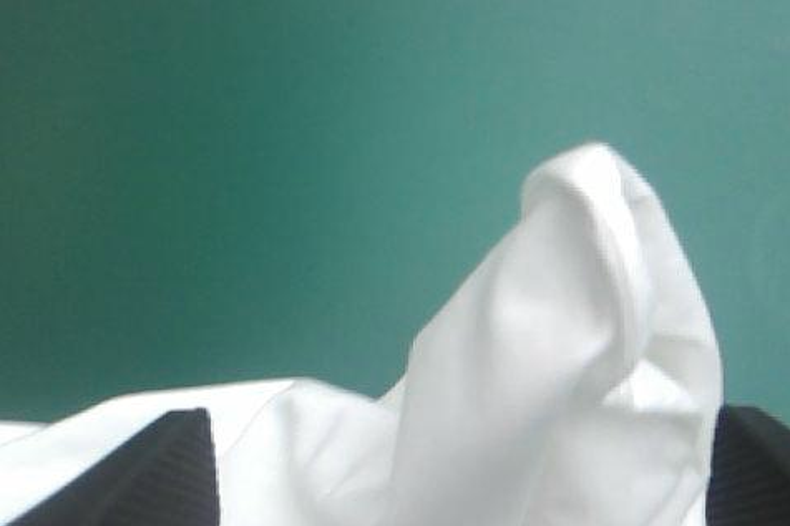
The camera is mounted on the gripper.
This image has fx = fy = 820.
left/right distance from the fingertips to the cloth seen at <485, 525>
0.9 cm to the right
At what distance from the camera does the cloth seen at <485, 525> appear?
around 24.4 cm
